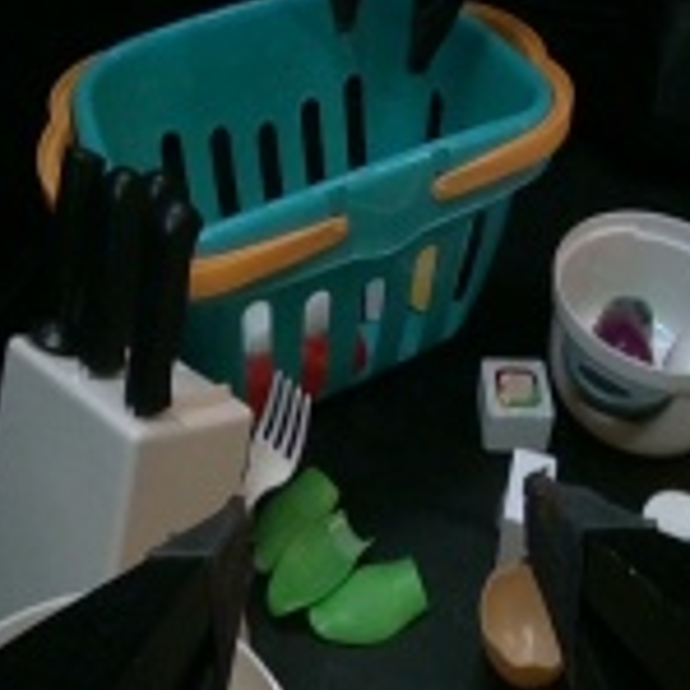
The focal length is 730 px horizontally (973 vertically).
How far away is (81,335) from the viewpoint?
25.3 centimetres

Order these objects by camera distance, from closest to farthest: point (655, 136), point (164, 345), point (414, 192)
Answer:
point (164, 345) → point (414, 192) → point (655, 136)

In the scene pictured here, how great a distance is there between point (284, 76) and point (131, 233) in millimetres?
240

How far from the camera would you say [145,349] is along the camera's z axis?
23.7cm

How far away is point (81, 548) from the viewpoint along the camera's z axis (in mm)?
249

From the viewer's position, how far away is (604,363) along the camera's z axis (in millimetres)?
363

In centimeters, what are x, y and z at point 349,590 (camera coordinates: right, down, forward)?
(0.2, 8.6, 33.3)

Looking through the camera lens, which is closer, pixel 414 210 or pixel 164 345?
pixel 164 345

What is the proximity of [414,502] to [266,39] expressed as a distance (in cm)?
22.8

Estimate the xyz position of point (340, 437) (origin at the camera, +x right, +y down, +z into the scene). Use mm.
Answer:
(-3, 38, 393)

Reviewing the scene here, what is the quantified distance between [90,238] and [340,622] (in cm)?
16.6

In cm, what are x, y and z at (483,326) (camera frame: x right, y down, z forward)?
(8.5, -0.8, 44.8)

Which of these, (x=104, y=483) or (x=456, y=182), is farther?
(x=456, y=182)

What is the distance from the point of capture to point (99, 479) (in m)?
0.24

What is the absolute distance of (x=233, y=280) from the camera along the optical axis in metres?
0.31

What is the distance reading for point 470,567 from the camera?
1.125ft

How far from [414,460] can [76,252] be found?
0.20 metres

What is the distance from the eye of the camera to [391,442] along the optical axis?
391mm

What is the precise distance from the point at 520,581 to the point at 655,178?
33.2 centimetres

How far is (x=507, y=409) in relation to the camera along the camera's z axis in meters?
0.38

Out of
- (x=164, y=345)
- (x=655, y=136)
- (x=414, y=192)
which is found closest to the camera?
(x=164, y=345)

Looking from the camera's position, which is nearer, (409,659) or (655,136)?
(409,659)
